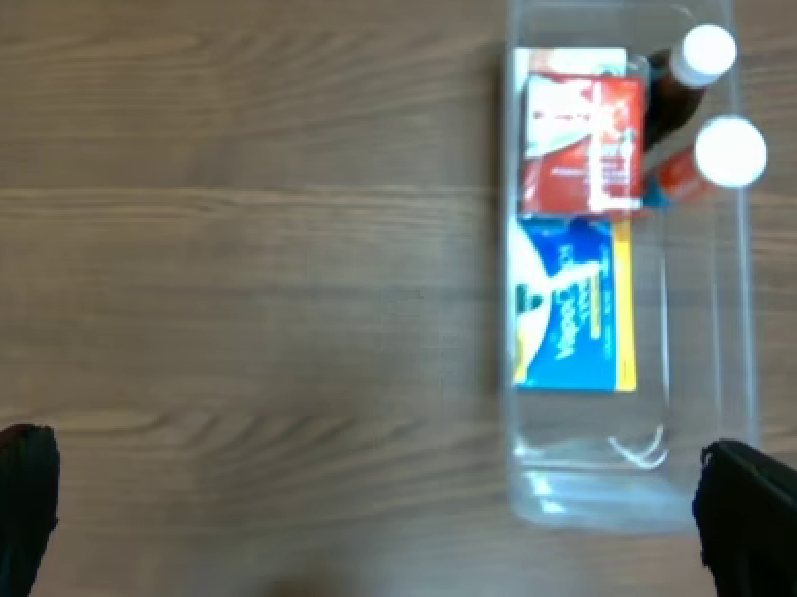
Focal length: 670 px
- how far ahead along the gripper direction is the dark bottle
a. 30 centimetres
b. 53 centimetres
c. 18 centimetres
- a
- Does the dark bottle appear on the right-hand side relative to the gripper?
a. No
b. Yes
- b
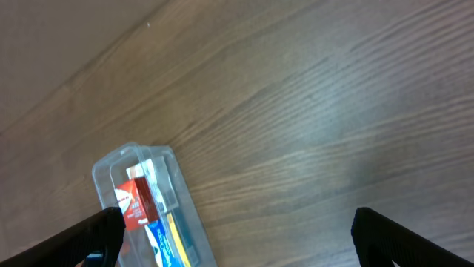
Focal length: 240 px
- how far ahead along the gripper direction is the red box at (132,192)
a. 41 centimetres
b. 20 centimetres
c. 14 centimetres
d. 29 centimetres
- d
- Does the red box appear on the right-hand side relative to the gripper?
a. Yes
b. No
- b
